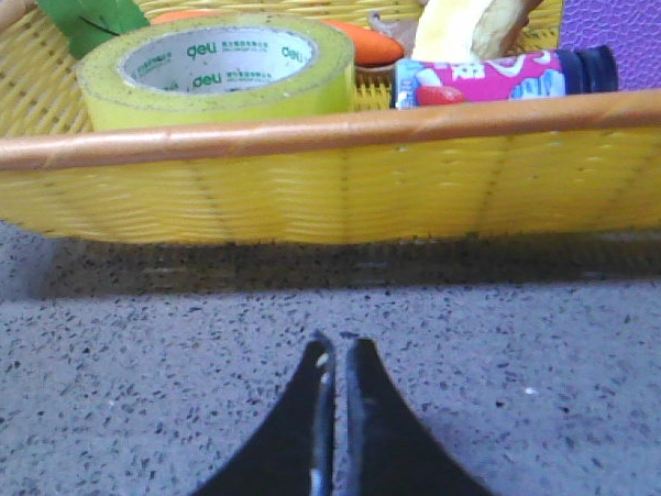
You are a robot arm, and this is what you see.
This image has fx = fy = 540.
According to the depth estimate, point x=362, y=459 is 7.3 cm from the camera.
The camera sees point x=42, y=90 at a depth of 25.8 cm.
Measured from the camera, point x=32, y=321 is 18.9 cm away.
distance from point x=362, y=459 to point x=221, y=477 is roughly 1.8 cm
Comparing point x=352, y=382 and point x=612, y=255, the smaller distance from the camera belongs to point x=352, y=382.
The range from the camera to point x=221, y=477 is 7.0 cm.
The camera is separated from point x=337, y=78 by 20.0 cm.
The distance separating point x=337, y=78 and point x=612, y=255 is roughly 12.1 cm.
